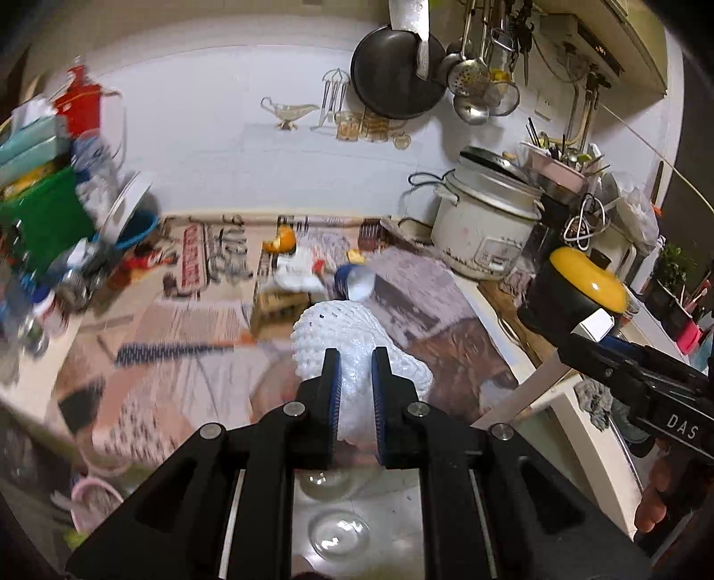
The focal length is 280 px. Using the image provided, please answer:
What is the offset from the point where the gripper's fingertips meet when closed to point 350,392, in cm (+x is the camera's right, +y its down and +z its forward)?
(-0.3, 1.8, 0.2)

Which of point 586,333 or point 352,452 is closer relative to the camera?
point 586,333

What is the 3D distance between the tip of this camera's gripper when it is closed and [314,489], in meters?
0.230

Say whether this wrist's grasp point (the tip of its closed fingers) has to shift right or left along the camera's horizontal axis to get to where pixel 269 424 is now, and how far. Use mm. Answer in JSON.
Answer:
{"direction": "left", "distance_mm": 25}

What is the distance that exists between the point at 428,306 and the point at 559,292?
0.911ft

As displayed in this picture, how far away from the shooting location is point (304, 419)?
7.4cm

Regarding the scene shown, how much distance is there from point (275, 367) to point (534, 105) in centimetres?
96.2

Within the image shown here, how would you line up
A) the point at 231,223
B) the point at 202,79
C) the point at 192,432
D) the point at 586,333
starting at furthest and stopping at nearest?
1. the point at 231,223
2. the point at 202,79
3. the point at 192,432
4. the point at 586,333

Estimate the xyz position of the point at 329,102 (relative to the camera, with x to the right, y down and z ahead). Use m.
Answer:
(-0.064, -0.423, 0.521)

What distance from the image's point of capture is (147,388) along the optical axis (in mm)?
276

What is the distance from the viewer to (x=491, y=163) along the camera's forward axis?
0.481 m

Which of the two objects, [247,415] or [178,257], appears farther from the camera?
[178,257]

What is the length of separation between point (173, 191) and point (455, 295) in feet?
2.389

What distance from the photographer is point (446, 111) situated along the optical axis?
1.882ft

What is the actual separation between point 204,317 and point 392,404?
1.353ft

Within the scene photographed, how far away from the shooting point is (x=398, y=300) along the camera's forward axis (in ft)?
1.719

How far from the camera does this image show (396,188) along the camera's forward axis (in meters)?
0.694

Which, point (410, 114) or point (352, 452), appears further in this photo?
point (410, 114)

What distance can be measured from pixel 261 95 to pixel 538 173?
0.751m

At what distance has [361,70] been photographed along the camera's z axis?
1.419 feet

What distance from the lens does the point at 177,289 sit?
435 millimetres

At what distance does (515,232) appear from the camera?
528 millimetres

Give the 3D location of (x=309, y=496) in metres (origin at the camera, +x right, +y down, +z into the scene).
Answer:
(-0.053, 0.233, 0.239)

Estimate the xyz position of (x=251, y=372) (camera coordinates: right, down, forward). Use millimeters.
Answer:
(-146, 115, 344)

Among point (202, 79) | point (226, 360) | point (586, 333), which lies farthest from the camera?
point (202, 79)

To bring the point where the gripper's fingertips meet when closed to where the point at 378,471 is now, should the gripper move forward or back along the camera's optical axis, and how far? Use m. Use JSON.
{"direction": "forward", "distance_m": 0.146}

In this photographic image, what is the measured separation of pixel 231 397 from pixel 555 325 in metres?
0.582
